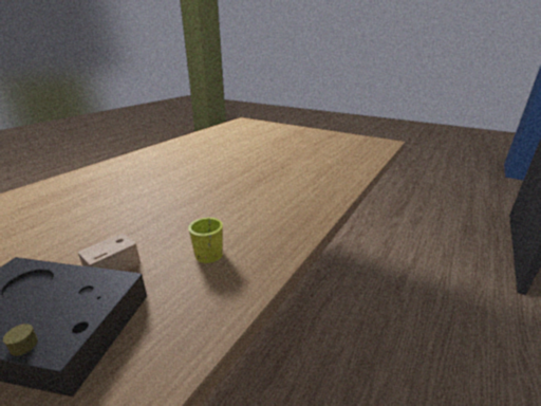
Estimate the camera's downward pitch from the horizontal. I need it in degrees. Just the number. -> 28
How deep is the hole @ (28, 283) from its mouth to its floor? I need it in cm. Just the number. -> 0.6
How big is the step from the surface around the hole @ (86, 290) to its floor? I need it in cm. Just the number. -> 0.4
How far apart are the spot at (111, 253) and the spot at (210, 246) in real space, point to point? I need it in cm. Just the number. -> 13.9
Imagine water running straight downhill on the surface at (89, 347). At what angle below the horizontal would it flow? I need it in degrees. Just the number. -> 89
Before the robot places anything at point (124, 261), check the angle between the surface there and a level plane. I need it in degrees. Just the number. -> 90
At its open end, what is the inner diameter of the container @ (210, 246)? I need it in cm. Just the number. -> 4.5
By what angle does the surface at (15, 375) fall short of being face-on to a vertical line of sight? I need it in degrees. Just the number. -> 90
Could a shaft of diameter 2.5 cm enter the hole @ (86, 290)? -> no
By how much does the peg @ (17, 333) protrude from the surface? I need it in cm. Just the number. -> 1.7
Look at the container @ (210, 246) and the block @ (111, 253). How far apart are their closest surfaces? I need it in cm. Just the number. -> 7.8
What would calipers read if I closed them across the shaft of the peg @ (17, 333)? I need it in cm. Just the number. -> 2.3
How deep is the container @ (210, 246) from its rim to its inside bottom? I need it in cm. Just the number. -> 5.0
